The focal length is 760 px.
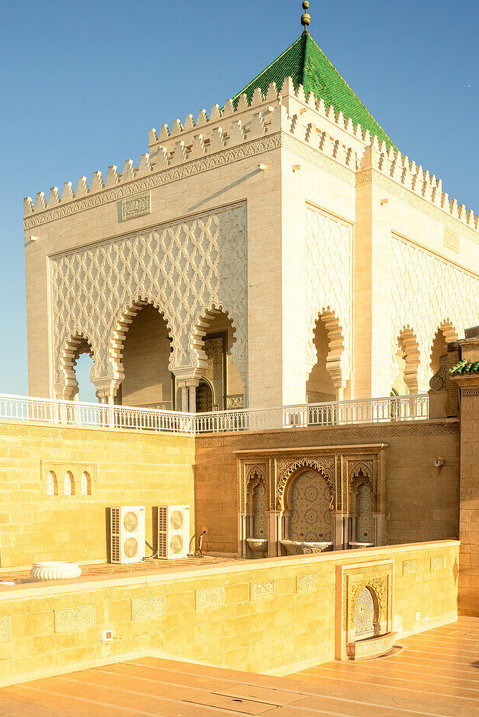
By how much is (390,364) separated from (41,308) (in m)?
7.98

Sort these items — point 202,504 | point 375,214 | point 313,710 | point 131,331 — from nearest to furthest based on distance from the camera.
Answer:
point 313,710 → point 202,504 → point 375,214 → point 131,331

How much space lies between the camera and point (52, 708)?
3.60 meters

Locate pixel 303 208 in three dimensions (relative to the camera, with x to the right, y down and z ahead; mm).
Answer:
(1150, -2710, 13878)

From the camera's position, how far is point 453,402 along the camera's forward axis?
10.0 m

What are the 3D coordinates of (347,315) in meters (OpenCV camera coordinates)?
(2.09, -0.84, 14.78)

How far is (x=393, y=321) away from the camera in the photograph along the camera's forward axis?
15.5 m

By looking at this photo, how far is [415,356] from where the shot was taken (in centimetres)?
1643

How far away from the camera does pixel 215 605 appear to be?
19.1 feet

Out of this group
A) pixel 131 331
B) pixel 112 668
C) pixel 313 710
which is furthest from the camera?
pixel 131 331

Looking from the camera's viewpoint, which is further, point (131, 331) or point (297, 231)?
point (131, 331)

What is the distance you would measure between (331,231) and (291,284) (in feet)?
6.01

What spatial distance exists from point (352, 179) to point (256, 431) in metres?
5.99

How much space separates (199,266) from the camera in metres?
14.8

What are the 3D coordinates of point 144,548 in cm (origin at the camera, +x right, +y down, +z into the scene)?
(-145, 290, 1158)

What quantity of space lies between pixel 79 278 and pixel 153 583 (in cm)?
1248

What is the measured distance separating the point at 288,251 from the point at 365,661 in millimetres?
7868

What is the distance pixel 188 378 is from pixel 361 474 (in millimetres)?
4505

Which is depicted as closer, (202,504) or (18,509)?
(18,509)

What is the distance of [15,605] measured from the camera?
447 cm

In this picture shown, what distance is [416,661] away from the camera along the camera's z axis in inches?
280

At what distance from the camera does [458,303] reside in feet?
60.0

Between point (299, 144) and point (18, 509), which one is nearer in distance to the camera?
point (18, 509)
